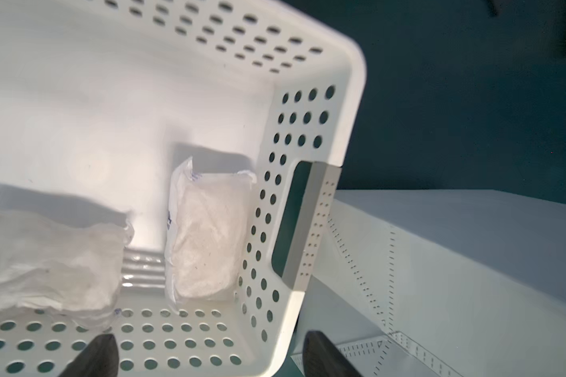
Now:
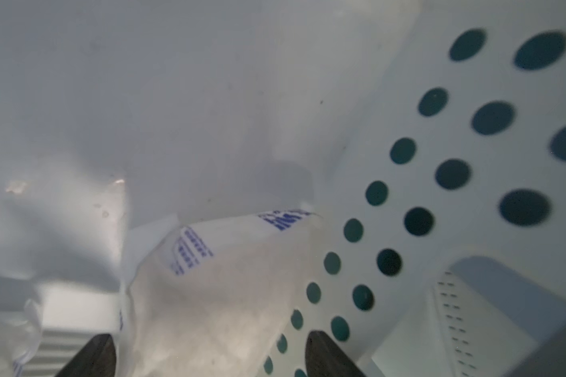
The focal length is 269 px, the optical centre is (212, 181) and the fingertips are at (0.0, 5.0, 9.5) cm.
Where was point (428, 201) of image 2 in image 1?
[284, 151]
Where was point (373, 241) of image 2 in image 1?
[273, 175]
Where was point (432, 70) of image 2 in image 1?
[279, 108]
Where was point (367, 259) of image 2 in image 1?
[272, 183]
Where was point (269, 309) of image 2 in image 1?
[233, 207]
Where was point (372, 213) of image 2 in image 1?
[272, 165]
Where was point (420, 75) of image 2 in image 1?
[276, 111]
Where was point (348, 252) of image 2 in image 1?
[267, 185]
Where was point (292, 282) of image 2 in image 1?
[242, 198]
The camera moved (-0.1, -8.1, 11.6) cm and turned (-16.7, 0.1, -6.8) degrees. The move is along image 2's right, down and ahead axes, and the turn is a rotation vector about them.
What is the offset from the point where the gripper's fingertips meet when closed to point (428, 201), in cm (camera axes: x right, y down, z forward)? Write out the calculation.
In image 1: (284, 151)
Lens distortion: small
With the camera's turn undone = (284, 151) rotated by (16.7, -0.1, 6.8) degrees = (297, 77)
Parallax in x = 297 - 428 = -131 px
Pixels from centre = 297 - 212 = 85 px
Depth = (focal length * move right - pixels from centre * move ahead) / parallax = (269 * (-0.1) - 85 * 11.6) / (-131) = (-26.9 - 986) / (-131) = -1012.9 / (-131) = 7.7 cm
Right of the camera = (x - centre x) * depth / focal length = (428 - 212) * 7.7 / 269 = 6.2 cm
Down from the camera = (y - centre y) * depth / focal length = (201 - 181) * 7.7 / 269 = 0.6 cm
Offset = (right, down, depth) - fingertips = (6.2, 0.6, 7.7) - (0.0, 5.0, 9.5) = (6.2, -4.4, -1.8) cm
Between the fingers? no
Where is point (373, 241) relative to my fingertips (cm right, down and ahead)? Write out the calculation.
In image 1: (273, 175)
Lens distortion: small
With the camera's turn undone = (273, 175) rotated by (16.7, -0.1, 6.8) degrees = (280, 102)
Parallax in y = 102 - 241 = -139 px
Pixels from centre = 102 - 181 = -79 px
Depth = (focal length * move down - pixels from centre * move ahead) / parallax = (269 * (-8.1) - (-79) * 11.6) / (-139) = (-2178.9 - (-916.4)) / (-139) = -1262.5 / (-139) = 9.1 cm
Right of the camera = (x - centre x) * depth / focal length = (373 - 212) * 9.1 / 269 = 5.4 cm
Down from the camera = (y - centre y) * depth / focal length = (241 - 181) * 9.1 / 269 = 2.0 cm
Offset = (right, down, depth) - fingertips = (5.4, 2.0, 9.1) - (0.0, 5.0, 9.5) = (5.4, -3.0, -0.4) cm
Between the fingers? no
